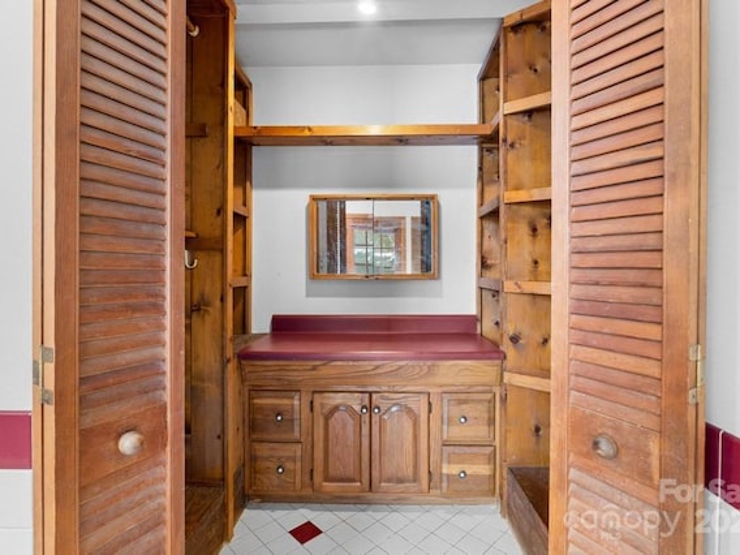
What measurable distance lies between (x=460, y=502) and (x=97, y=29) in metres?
2.20

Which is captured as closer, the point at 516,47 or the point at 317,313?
the point at 516,47

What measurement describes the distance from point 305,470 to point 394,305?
3.39 ft

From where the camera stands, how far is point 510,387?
183 centimetres

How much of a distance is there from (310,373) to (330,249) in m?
0.79

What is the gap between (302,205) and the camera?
2363 millimetres

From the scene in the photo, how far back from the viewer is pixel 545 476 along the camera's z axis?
1766 millimetres

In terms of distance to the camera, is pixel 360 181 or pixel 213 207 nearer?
pixel 213 207

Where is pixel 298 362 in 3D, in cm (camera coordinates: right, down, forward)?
(-35, 42, 188)

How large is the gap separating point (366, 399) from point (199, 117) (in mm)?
1537

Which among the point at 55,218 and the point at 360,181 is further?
the point at 360,181

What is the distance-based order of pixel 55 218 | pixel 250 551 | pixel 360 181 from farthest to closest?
pixel 360 181 > pixel 250 551 > pixel 55 218

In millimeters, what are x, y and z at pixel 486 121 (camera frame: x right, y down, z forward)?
(694, -925, 2240)

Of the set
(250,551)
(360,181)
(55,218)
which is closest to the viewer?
(55,218)

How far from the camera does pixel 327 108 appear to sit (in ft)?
7.76

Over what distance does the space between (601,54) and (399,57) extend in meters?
1.71

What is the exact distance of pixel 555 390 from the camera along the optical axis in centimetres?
90

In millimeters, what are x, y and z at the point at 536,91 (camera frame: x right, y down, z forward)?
(806, -900, 1823)

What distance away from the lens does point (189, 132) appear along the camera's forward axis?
1.72 meters

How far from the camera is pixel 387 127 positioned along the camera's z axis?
2020mm

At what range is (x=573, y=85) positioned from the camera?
2.81 feet

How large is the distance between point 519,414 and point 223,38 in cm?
225

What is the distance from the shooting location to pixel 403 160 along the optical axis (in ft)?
7.66
